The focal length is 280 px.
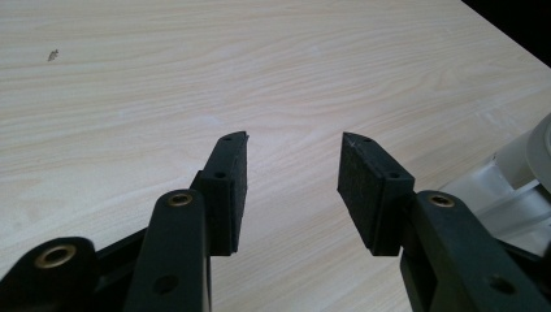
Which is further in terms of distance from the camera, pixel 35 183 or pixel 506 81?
pixel 506 81

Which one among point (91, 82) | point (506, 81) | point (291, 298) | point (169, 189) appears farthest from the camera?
point (506, 81)

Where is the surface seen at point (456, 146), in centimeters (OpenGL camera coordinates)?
(19.7, 1.1, -30.5)

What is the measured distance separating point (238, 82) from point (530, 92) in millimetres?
435

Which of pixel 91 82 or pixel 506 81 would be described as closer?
pixel 91 82

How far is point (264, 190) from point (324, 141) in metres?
0.08

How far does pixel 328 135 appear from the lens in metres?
0.27

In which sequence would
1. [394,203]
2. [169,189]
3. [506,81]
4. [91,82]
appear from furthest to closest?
[506,81] > [91,82] > [169,189] > [394,203]

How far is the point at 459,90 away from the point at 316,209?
288 millimetres

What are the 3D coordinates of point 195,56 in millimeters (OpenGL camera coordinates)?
(-81, 101, -284)

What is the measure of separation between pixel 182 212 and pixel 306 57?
0.29 metres

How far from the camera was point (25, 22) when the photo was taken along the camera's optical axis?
255 millimetres

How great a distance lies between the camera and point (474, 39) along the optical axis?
472 mm

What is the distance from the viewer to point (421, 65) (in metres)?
0.38

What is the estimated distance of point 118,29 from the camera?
28.0 centimetres

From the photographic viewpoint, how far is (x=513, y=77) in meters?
0.43

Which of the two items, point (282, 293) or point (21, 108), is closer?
point (282, 293)

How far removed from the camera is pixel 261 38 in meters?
0.33

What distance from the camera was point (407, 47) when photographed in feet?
1.31

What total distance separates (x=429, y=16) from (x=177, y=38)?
42.6 cm

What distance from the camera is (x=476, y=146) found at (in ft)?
1.03

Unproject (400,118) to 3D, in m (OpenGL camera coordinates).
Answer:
(0.136, 0.041, -0.306)

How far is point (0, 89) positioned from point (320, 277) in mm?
276
